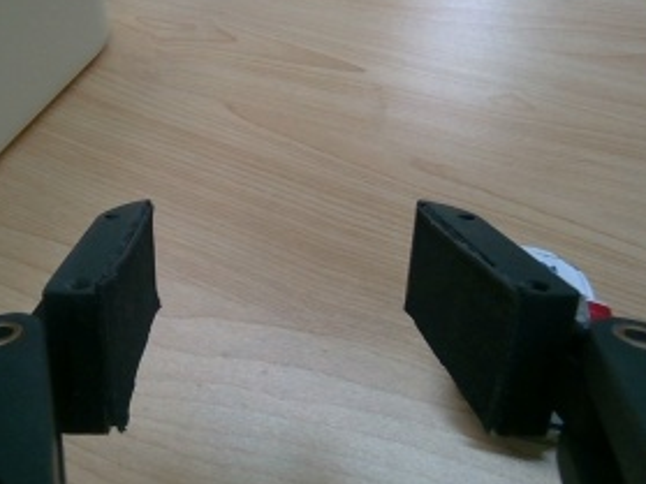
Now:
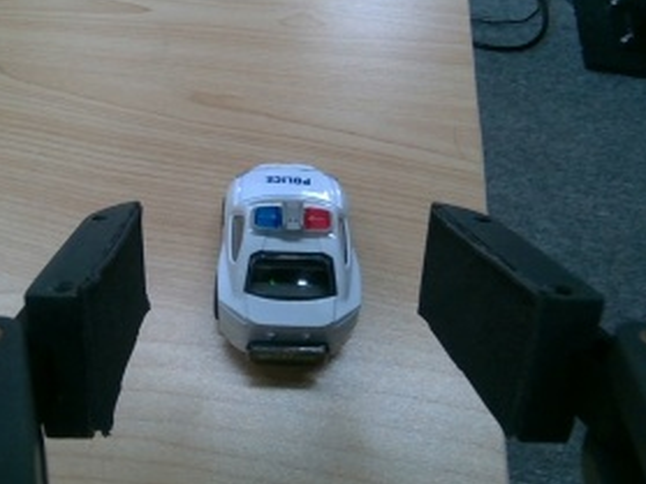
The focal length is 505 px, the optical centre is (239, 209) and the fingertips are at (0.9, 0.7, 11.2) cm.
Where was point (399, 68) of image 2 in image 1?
[614, 163]
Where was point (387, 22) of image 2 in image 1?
[598, 114]
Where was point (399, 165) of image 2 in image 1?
[622, 261]
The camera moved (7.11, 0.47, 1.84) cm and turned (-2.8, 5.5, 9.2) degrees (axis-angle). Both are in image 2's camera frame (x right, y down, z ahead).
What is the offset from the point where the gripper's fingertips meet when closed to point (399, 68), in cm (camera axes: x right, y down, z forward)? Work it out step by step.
Same point in image 1: (614, 163)
Lens distortion: small
Corrected for the turn = (614, 163) rotated by (2.8, -5.5, -9.2) degrees = (533, 89)
Parallax in x = 533 − 399 = 134 px
Pixels from centre = 533 − 239 = 294 px
Depth = (focal length × move right − pixels from centre × move ahead) / parallax = (505 × 7.11 − 294 × 1.84) / 134 = (3590.55 − 540.96) / 134 = 3049.59 / 134 = 22.8 cm
Right of the camera = (x − centre x) × depth / focal length = (399 − 239) × 22.8 / 505 = 7.2 cm
Down from the camera = (y − centre y) × depth / focal length = (68 − 209) × 22.8 / 505 = -6.4 cm
From the fingertips = (right, down, depth) − fingertips = (7.2, -6.4, 22.8) − (0.9, 0.7, 11.2) = (6.3, -7.1, 11.6) cm
Between the fingers? no
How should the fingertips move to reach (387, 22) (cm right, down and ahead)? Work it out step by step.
Same point in image 1: (598, 114)
Lens distortion: small
Corrected for the turn = (598, 114) rotated by (2.8, -5.5, -9.2) degrees = (513, 45)
Parallax in x = 513 − 387 = 126 px
Pixels from centre = 513 − 239 = 274 px
Depth = (focal length × move right − pixels from centre × move ahead) / parallax = (505 × 7.11 − 274 × 1.84) / 126 = (3590.55 − 504.16) / 126 = 3086.39 / 126 = 24.5 cm
Right of the camera = (x − centre x) × depth / focal length = (387 − 239) × 24.5 / 505 = 7.2 cm
Down from the camera = (y − centre y) × depth / focal length = (22 − 209) × 24.5 / 505 = -9.1 cm
From the fingertips = (right, down, depth) − fingertips = (7.2, -9.1, 24.5) − (0.9, 0.7, 11.2) = (6.3, -9.8, 13.3) cm
Between the fingers? no
